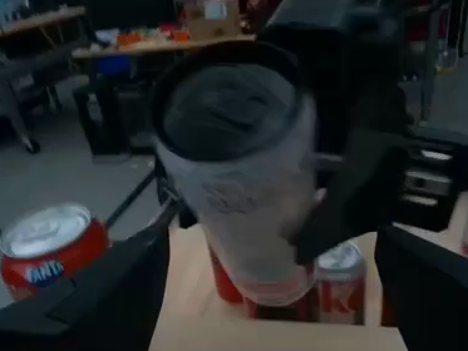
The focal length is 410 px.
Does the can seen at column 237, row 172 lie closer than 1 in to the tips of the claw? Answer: no
